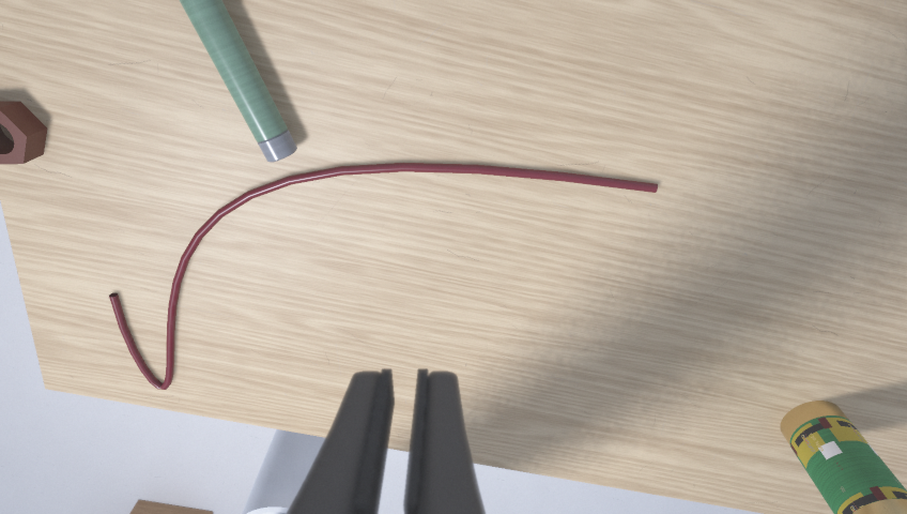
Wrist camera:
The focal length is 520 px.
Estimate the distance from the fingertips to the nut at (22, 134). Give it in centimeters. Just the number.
32.3

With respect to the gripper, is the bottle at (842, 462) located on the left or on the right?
right

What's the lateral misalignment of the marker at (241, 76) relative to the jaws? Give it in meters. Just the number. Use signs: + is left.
+0.106

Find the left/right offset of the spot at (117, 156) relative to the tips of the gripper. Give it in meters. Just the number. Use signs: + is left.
+0.199

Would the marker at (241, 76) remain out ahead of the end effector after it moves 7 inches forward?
yep

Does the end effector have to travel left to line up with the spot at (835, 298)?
nope

